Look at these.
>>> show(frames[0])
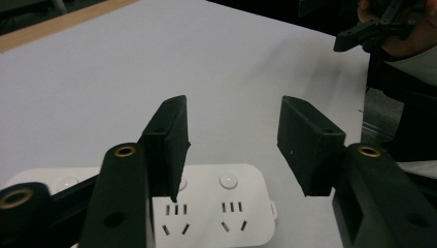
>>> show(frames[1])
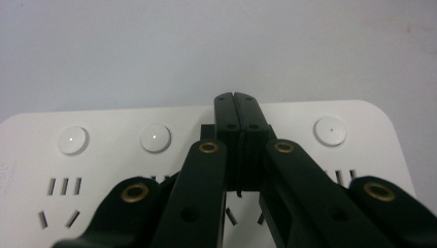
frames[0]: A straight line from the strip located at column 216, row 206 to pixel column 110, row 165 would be 12.1 centimeters long.
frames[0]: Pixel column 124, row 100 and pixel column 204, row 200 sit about 18.5 centimeters from each other.
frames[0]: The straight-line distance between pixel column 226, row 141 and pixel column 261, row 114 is 6.6 centimeters.
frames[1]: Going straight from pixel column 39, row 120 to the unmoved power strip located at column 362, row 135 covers 16.6 centimeters.
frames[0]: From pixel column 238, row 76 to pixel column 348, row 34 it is 15.6 centimeters.
